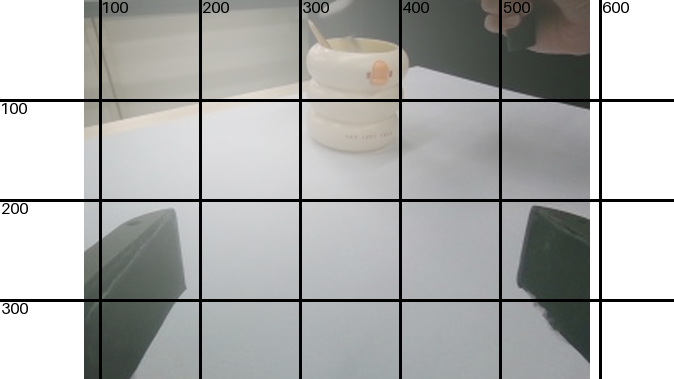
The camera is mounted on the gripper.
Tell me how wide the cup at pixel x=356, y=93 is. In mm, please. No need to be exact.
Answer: about 93 millimeters
